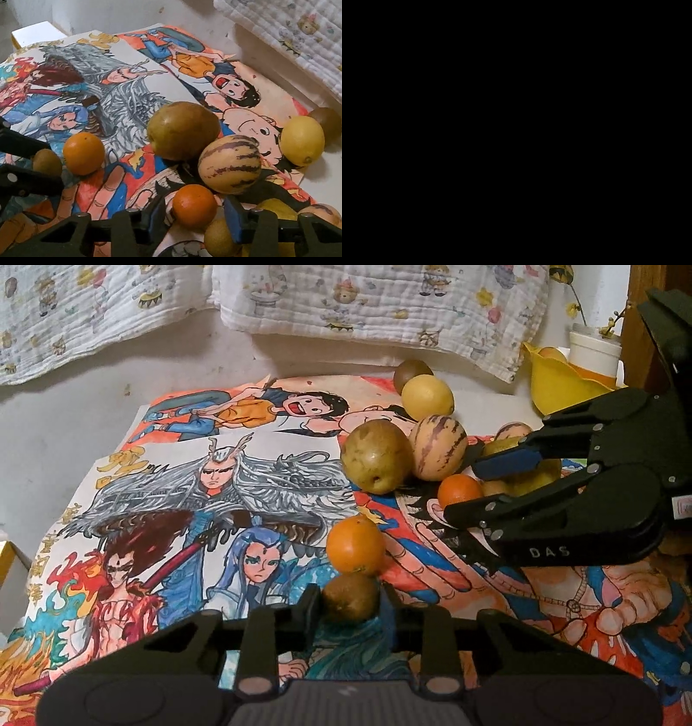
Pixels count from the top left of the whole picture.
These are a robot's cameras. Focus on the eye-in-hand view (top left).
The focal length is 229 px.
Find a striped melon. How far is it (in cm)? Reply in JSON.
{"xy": [231, 164], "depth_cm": 16.7}
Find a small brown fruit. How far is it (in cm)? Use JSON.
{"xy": [220, 241], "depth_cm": 14.9}
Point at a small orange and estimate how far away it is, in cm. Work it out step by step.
Pixel: (194, 206)
Endpoints: (183, 227), (204, 186)
Size in the image = √((204 - 183)² + (227 - 186)²) = 46 px
Real size ≈ 3.4 cm
Depth = focal length × real size / size in the image = 229 × 3.4 / 46 = 16.9 cm
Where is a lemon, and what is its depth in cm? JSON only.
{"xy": [302, 141], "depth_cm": 23.1}
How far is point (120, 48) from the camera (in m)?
0.316
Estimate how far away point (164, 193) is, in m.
0.183
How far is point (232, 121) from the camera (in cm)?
28.1
